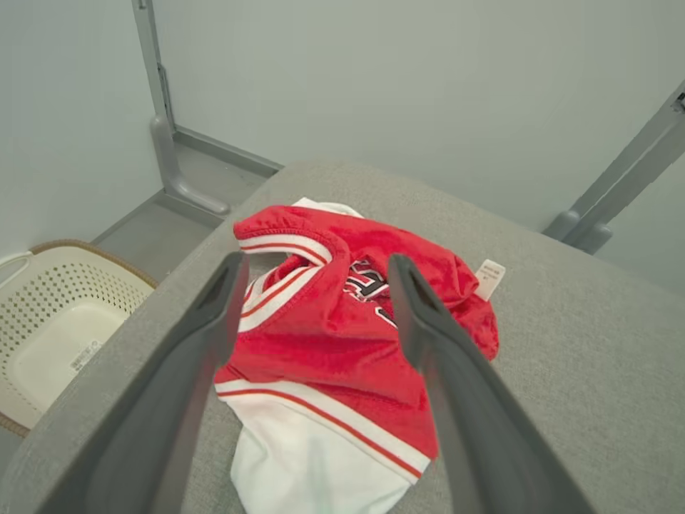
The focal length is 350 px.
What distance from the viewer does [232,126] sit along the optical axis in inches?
33.99

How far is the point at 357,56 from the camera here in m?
0.657

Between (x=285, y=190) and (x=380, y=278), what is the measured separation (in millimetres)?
204

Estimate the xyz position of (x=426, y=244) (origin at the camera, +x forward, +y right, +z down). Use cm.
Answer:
(31.2, 7.2, -1.1)

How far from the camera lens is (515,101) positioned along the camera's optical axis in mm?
626

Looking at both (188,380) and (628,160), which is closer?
(188,380)

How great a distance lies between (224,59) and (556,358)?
82.0 cm

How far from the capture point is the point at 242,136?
2.879ft

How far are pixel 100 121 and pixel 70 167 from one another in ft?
0.310

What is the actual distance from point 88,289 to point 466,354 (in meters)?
0.742

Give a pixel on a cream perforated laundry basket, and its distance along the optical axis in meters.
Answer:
(36, 329), 0.570 meters

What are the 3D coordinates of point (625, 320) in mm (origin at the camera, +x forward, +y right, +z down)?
(374, 285, 64)

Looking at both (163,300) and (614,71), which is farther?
(614,71)

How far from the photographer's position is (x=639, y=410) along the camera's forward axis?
307mm

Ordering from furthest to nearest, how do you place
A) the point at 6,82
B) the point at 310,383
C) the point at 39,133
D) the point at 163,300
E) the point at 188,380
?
the point at 39,133
the point at 6,82
the point at 163,300
the point at 310,383
the point at 188,380

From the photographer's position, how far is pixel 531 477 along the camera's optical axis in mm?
55

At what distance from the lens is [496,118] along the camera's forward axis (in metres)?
0.656

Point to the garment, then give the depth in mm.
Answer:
(343, 343), 220 mm

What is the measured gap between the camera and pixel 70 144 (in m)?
0.512
